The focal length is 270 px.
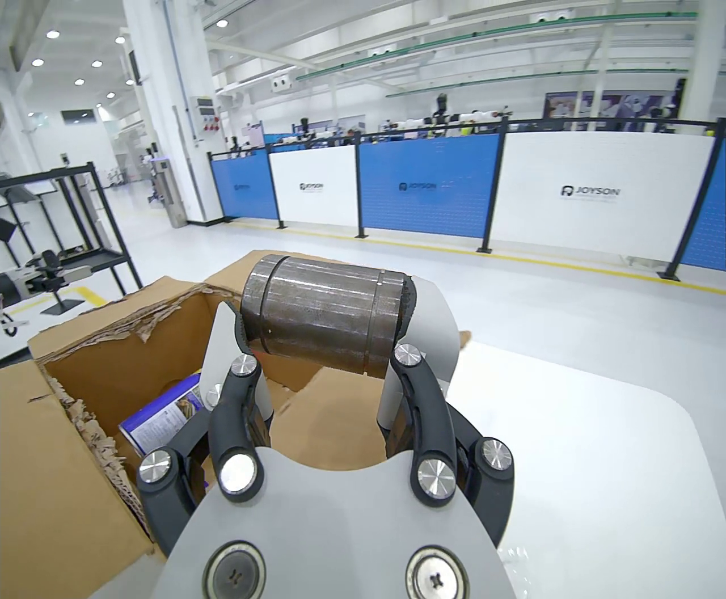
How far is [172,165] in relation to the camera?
4.285 metres

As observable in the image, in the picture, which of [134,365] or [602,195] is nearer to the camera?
[134,365]

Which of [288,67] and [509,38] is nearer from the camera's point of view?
[509,38]

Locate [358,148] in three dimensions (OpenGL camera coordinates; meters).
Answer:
(0.176, 1.638, -2.981)

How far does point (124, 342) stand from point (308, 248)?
279.8 centimetres

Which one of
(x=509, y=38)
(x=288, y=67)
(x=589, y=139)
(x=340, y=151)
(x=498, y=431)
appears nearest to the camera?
(x=498, y=431)

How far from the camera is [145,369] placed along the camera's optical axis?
400mm

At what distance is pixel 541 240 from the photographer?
2348 millimetres

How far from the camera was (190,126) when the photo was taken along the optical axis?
3995 millimetres

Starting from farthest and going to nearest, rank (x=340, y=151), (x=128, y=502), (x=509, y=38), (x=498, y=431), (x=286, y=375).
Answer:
(x=509, y=38), (x=340, y=151), (x=286, y=375), (x=498, y=431), (x=128, y=502)

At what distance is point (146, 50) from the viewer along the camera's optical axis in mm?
3464

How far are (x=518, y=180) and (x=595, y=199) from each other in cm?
60.9

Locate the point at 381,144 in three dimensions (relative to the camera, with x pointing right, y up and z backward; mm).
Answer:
(413, 1593, -2821)

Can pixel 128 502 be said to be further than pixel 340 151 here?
No

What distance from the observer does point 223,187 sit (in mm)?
4550

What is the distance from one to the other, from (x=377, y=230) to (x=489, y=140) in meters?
1.528

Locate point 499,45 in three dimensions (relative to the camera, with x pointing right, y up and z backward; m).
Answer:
(2.749, 4.308, -4.234)

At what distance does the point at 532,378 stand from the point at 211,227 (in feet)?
16.185

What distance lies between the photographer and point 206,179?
4.413 meters

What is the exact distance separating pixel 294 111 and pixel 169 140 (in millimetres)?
2738

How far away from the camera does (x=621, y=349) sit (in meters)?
1.306

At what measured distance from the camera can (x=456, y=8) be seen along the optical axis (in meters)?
4.013

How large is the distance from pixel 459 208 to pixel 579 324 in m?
1.552
